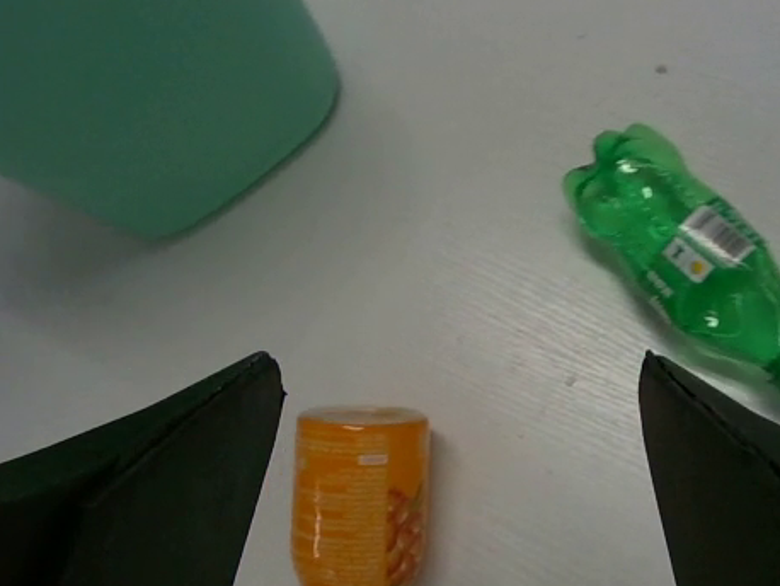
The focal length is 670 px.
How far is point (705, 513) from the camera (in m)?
0.105
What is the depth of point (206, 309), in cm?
41.0
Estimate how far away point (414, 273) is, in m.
0.392
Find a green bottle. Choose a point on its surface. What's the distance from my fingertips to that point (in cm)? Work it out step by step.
Where the fingertips would meet: at (459, 369), depth ≈ 14.9 cm
Green bottle: at (697, 259), depth ≈ 30.4 cm
Ahead = object depth − fingertip depth = 30.4 − 14.9 = 15.5 cm
Right of the fingertips ≈ 10.2 cm
Down from the fingertips ≈ -3.2 cm
Total distance = √(ahead² + right² + down²) = √(15.5² + 10.2² + (-3.2)²) = 18.8 cm
